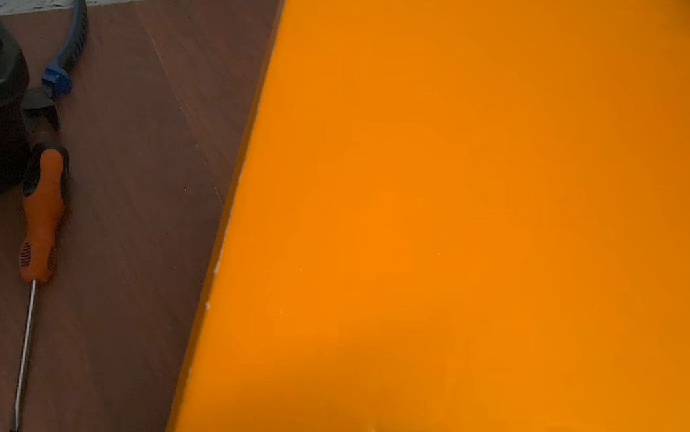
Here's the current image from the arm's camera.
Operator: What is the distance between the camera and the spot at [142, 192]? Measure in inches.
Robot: 13.6 in.
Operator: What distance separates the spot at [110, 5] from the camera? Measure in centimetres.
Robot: 41.6 cm.
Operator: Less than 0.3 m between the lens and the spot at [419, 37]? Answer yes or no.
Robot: Yes.
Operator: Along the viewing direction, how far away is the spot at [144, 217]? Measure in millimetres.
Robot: 338 mm.
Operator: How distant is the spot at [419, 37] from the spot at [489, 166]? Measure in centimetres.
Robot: 4.9 cm.
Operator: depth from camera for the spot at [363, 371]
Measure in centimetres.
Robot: 10.6 cm.
